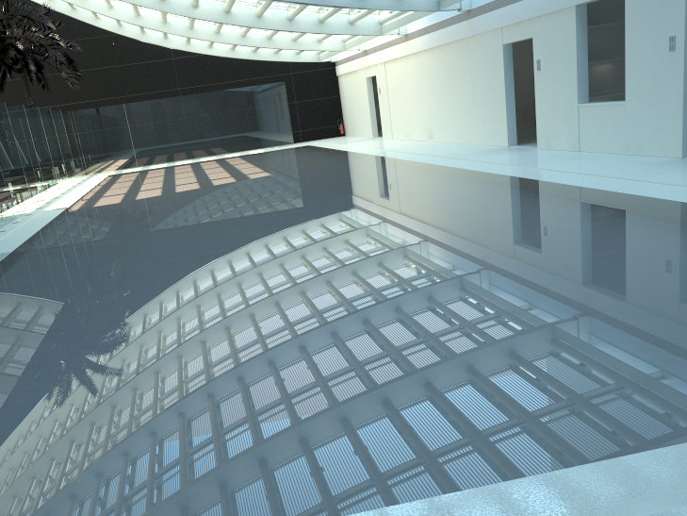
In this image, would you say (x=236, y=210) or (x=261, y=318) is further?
(x=236, y=210)

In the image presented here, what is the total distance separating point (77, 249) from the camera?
13.4 metres

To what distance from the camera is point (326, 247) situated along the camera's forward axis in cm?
1024

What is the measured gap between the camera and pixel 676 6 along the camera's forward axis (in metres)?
13.6

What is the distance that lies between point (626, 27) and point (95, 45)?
28.5 m

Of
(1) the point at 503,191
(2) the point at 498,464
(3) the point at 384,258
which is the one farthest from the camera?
(1) the point at 503,191

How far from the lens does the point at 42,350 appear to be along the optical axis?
7.00 meters

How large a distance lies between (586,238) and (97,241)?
859 centimetres

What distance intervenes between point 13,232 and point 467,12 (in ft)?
41.0

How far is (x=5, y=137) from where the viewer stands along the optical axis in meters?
21.4

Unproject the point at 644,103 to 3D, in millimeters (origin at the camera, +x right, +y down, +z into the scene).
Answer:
(5088, -2543, 14762)

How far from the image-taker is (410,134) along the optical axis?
29.8m

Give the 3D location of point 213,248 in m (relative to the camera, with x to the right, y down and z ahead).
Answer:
(-1.76, -0.11, 11.46)

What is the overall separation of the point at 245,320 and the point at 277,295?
0.85 meters

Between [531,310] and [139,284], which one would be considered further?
[139,284]

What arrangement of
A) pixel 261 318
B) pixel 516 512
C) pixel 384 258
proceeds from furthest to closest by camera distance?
1. pixel 384 258
2. pixel 261 318
3. pixel 516 512

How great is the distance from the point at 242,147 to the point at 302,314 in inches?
1288

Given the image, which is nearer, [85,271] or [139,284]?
[139,284]

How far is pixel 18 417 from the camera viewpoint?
526 cm

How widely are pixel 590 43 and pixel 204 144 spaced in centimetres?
2303

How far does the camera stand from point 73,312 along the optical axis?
842 centimetres

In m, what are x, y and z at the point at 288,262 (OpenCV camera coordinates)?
(-0.62, 0.06, 9.57)

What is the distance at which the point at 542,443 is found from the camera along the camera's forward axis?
3.77m
